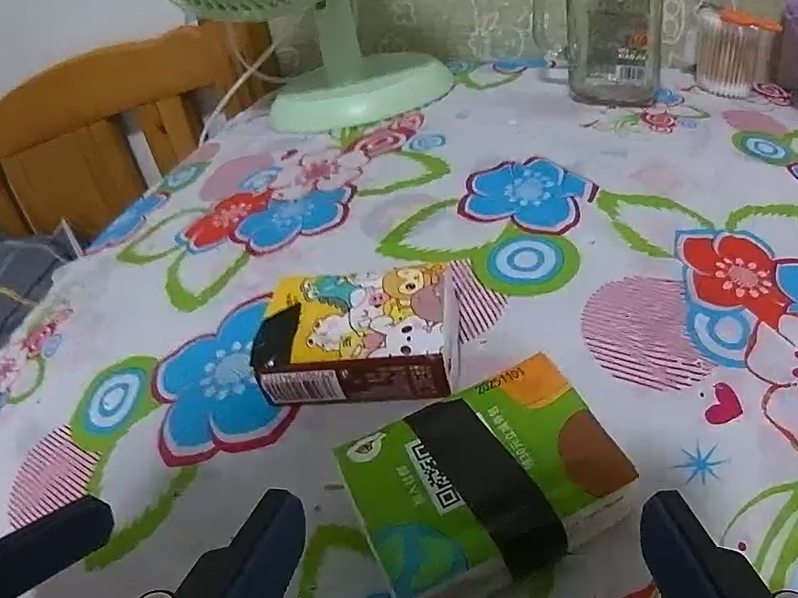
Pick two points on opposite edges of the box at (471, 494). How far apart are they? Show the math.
Physical size ~ 7.0 cm
Endpoints: (369, 542), (606, 432)
Size in pixels = sqrt((606 - 369)**2 + (542 - 432)**2) = 261 px
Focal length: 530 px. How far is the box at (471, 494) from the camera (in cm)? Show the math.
Depth = focal length * physical size / size in pixels = 530 * 7.0 / 261 = 14.2 cm
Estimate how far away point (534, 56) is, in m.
0.48
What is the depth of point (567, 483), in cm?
13.2
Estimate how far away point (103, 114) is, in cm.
55.7
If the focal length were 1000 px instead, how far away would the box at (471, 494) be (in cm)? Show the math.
Depth = focal length * physical size / size in pixels = 1000 * 7.0 / 261 = 26.8 cm
